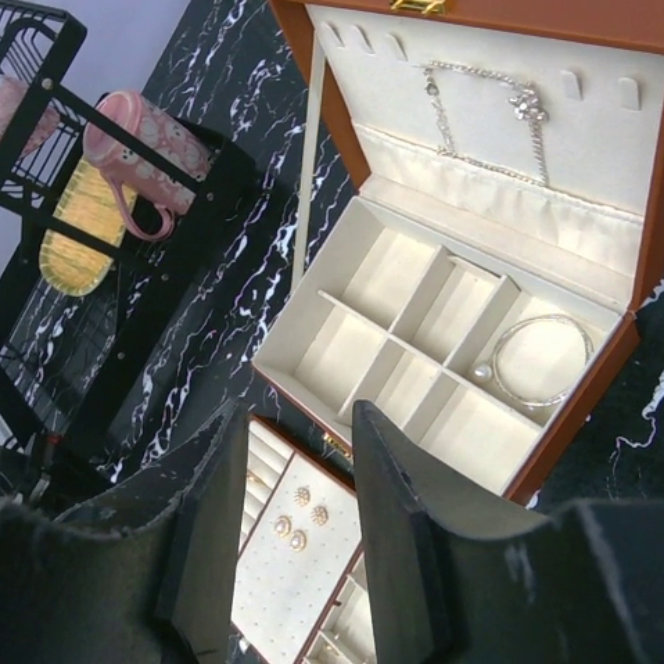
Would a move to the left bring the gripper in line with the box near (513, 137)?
no

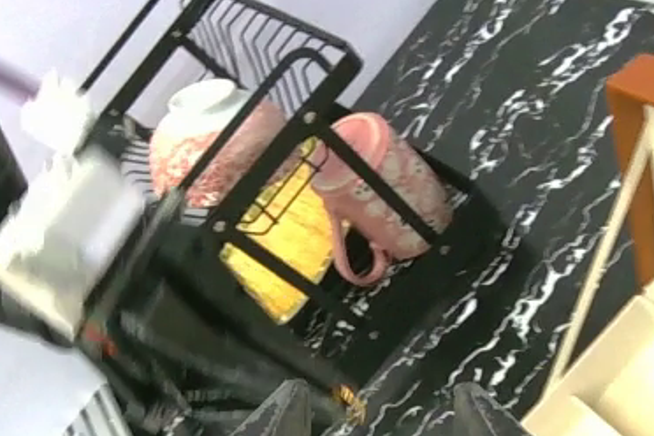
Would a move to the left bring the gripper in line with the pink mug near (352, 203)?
yes

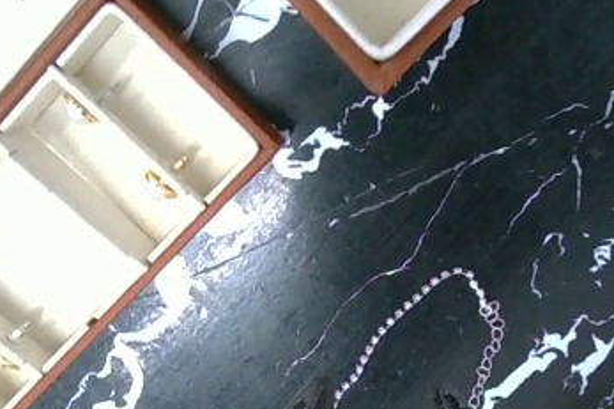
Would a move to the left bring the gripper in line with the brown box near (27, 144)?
yes

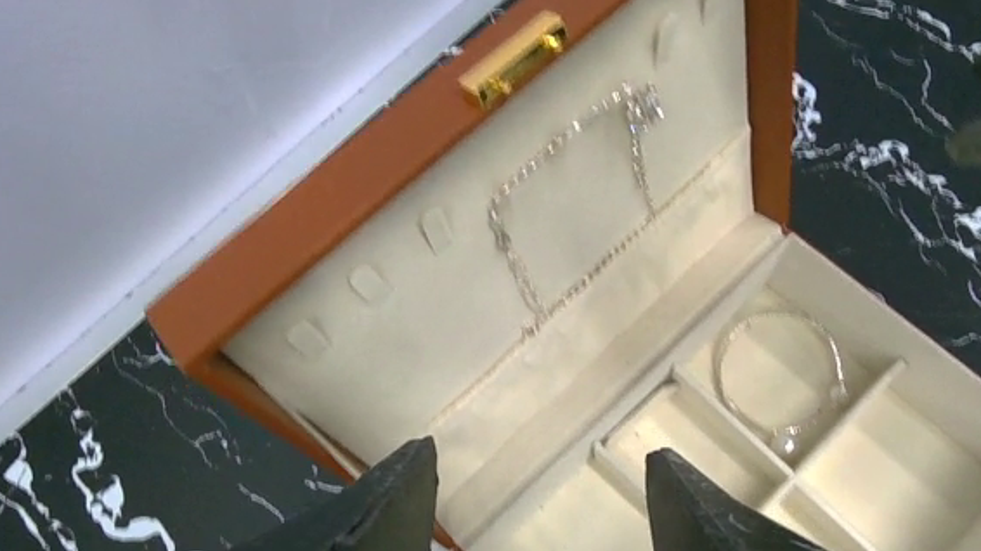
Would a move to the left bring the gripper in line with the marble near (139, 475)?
yes

